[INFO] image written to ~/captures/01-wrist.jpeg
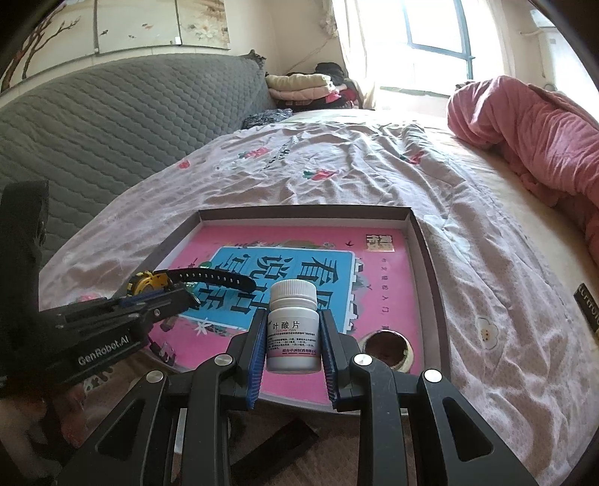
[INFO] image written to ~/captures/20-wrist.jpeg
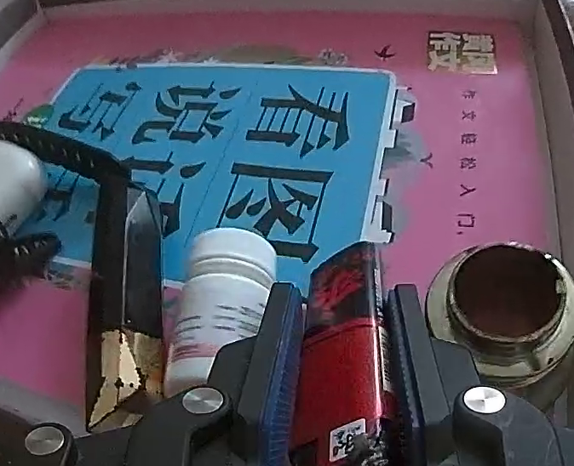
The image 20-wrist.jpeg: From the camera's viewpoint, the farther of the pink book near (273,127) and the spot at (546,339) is the pink book near (273,127).
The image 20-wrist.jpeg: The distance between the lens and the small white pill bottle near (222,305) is 12.9 cm.
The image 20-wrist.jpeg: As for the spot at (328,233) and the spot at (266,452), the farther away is the spot at (328,233).
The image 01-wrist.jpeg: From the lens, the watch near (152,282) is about 21.1 cm away.
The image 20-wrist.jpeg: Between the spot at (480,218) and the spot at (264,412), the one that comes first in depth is the spot at (264,412).
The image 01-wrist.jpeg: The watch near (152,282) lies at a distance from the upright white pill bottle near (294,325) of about 18.6 cm.
